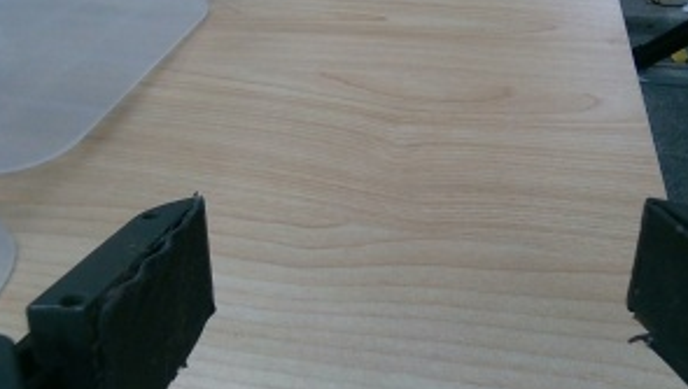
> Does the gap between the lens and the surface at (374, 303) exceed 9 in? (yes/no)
no
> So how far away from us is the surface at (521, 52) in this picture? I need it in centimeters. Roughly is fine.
27 cm
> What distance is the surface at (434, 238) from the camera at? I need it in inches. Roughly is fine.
8 in
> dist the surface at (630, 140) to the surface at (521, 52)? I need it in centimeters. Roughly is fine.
8 cm
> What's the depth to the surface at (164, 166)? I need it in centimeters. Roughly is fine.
24 cm
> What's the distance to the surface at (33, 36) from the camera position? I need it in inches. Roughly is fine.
8 in
